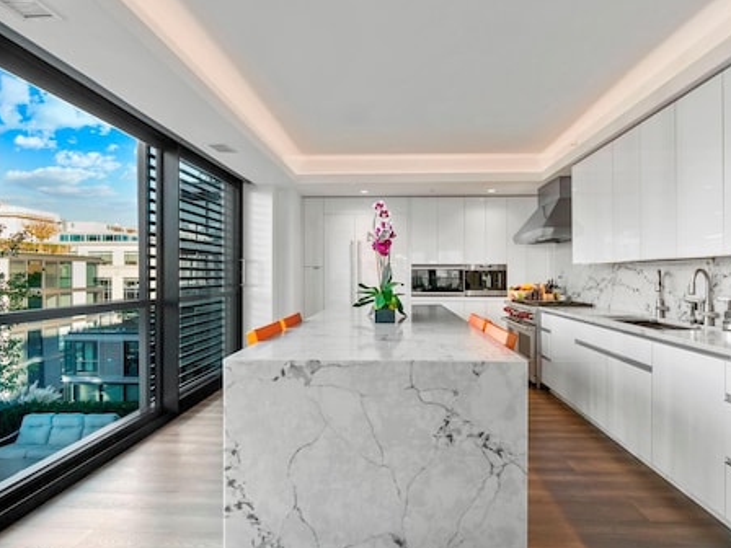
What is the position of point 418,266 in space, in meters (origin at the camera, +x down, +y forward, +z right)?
(-0.09, 6.42, 0.70)

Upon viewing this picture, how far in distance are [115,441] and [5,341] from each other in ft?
3.70

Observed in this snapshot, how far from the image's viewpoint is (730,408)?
214 cm

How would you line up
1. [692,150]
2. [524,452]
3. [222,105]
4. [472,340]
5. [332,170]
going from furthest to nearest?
[332,170] → [222,105] → [692,150] → [472,340] → [524,452]

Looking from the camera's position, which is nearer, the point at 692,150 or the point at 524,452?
the point at 524,452

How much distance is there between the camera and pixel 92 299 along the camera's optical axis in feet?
11.3

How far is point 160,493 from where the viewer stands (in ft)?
9.25

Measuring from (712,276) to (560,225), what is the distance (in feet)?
6.73

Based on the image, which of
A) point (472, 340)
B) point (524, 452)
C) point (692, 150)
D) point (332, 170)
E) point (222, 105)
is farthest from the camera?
point (332, 170)

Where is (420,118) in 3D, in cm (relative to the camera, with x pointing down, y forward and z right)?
(-134, 426, 48)

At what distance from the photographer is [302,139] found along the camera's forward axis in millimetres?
5049

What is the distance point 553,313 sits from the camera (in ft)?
15.1

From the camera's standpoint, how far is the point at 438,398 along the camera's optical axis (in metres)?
1.81

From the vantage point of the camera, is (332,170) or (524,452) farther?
(332,170)

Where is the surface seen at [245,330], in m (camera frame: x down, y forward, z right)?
(0.68, 6.02, -1.43)

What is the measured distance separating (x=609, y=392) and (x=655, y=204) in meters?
1.34

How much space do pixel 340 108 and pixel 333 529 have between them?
10.5 feet

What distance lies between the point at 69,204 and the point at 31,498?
175cm

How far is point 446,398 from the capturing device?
181 cm

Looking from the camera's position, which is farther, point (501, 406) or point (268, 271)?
point (268, 271)

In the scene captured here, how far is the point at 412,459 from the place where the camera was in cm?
183

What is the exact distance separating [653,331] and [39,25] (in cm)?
350

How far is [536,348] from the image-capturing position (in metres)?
5.06
